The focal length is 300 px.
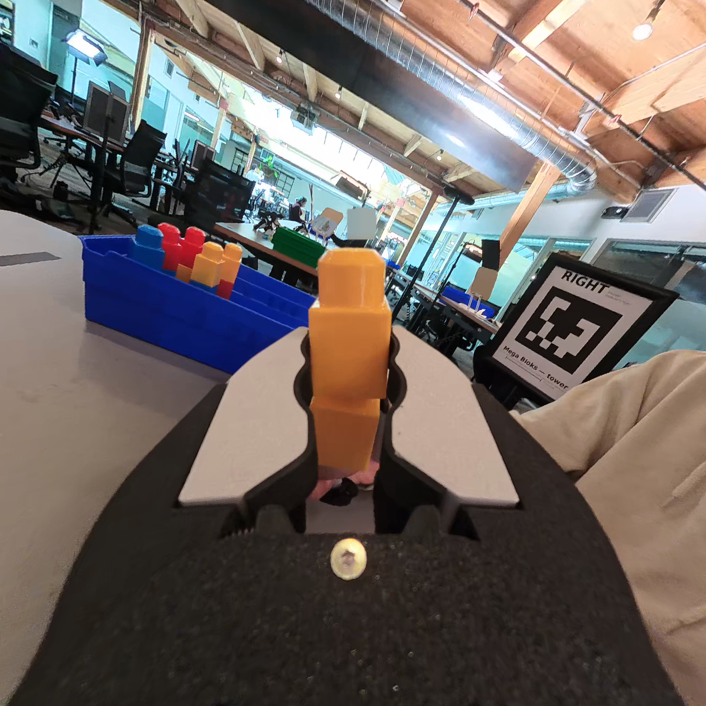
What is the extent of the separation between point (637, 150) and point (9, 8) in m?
8.634

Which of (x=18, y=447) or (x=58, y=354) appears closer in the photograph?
(x=18, y=447)

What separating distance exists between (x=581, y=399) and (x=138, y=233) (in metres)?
0.664

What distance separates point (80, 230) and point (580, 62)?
4977 millimetres

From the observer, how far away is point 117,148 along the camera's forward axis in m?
2.549

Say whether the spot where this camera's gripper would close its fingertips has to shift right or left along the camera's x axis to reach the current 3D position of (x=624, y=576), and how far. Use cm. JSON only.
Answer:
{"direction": "right", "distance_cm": 4.8}

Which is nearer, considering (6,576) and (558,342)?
(6,576)

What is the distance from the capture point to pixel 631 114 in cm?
282.9

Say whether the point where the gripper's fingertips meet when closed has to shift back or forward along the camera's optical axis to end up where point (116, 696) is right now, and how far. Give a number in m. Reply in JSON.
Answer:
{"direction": "back", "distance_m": 0.107}

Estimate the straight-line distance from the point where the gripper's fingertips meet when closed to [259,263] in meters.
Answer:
4.827

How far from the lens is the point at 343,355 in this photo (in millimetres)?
118

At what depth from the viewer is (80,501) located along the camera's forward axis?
202 mm

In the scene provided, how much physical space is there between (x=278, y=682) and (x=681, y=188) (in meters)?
5.379

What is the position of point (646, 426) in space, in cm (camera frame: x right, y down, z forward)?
(37.5, 9.4, 37.8)

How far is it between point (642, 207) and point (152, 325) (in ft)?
17.620

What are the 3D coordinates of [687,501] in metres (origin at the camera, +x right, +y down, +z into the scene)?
(0.355, 0.157, 0.314)

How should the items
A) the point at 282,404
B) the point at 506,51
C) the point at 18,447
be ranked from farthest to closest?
the point at 506,51, the point at 18,447, the point at 282,404

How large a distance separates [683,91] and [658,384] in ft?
12.405

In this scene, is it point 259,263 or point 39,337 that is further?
point 259,263

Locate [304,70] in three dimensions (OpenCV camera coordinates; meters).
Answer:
(-0.793, -4.602, 4.823)

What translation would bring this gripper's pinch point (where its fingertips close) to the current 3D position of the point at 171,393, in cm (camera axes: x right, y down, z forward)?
(-19.9, 5.5, 18.4)

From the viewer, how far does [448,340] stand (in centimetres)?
307.2

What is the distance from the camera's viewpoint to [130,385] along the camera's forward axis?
1.024 feet

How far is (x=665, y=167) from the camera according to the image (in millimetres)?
3546

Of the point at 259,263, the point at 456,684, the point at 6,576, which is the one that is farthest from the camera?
the point at 259,263

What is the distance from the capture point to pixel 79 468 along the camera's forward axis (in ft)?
0.719

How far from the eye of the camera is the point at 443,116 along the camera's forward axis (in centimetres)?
353.3
